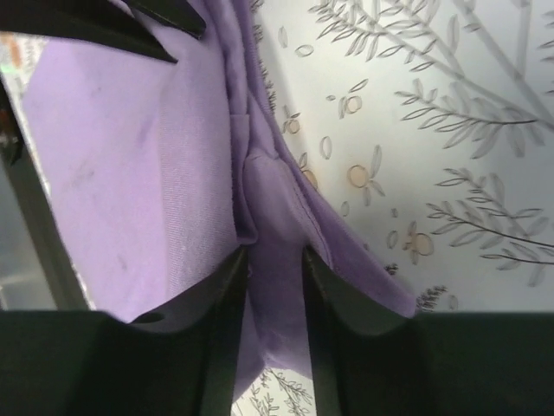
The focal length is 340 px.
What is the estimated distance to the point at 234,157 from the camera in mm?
153

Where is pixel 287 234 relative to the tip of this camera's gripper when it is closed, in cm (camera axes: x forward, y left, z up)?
(0.1, -0.6, 0.9)

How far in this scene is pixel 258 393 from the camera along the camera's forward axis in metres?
0.201

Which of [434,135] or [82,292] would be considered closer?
[434,135]

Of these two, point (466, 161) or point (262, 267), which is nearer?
point (466, 161)

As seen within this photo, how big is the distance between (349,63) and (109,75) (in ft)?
0.492

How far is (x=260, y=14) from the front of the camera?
14.2cm

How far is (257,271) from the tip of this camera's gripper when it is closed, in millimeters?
15

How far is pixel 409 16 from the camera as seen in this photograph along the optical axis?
0.106 m

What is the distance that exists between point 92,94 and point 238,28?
0.122 meters

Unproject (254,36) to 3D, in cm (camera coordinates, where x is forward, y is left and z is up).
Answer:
(14.6, 1.0, 7.6)

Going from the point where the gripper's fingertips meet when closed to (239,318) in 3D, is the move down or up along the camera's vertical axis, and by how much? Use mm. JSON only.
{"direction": "down", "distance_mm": 21}

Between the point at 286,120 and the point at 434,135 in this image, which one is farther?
the point at 286,120

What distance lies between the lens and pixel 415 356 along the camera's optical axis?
0.039m

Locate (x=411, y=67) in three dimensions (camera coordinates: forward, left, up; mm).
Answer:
(109, -43, 47)

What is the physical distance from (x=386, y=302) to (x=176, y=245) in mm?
87

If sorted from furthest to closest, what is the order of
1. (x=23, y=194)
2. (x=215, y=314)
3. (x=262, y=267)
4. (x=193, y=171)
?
(x=23, y=194) → (x=262, y=267) → (x=193, y=171) → (x=215, y=314)

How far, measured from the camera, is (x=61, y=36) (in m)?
0.114

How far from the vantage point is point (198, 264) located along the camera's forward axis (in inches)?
5.36

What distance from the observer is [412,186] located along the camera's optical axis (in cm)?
11.7

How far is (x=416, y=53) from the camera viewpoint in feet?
0.352

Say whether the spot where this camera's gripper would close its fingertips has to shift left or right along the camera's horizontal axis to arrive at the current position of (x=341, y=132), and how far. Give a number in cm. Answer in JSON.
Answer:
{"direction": "right", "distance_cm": 2.6}

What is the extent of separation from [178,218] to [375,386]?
102 millimetres

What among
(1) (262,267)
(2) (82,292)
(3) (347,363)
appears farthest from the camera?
(2) (82,292)

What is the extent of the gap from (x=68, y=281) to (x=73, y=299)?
0.077 ft

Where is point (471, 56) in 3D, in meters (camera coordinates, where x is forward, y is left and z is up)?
(0.098, -0.057, 0.045)

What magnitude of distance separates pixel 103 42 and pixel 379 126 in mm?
104
